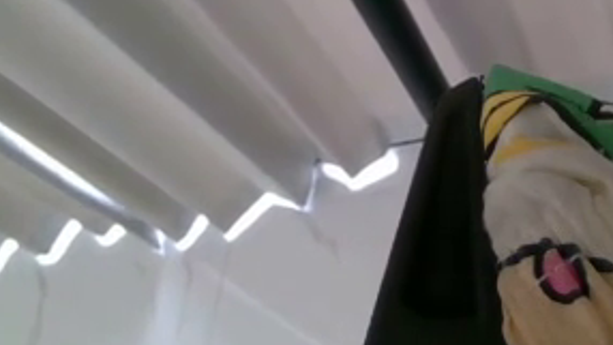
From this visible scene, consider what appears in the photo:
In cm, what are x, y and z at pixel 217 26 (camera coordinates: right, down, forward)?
(-14.8, -25.0, 121.7)

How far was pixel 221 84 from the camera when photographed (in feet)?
4.507

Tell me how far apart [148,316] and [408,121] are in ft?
2.399

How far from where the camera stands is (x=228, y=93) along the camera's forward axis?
1.393 meters

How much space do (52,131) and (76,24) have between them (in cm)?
29.6

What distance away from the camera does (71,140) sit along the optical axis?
57.87 inches

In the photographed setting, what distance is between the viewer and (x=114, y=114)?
1.412m

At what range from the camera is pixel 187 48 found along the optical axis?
129.4cm

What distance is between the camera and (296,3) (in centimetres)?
120.9

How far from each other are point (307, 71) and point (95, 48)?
372 mm

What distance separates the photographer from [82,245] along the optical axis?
187.4cm

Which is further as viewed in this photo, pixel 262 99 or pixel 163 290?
pixel 163 290

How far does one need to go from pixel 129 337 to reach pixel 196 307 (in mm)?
172

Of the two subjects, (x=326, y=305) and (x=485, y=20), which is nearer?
(x=485, y=20)

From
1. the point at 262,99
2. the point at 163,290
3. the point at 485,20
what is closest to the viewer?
the point at 485,20

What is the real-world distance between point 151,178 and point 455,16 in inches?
30.68

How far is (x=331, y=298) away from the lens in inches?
57.05

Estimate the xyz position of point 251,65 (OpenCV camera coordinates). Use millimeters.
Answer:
(-96, -197, 1301)

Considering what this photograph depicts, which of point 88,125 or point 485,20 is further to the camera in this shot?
point 88,125

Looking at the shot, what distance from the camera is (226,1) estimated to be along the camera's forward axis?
119.4 cm

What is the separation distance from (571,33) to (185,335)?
1018 mm

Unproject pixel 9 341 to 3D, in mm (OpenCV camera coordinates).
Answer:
(-694, 399, 1837)

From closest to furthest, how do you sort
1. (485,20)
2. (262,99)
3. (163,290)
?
(485,20) < (262,99) < (163,290)
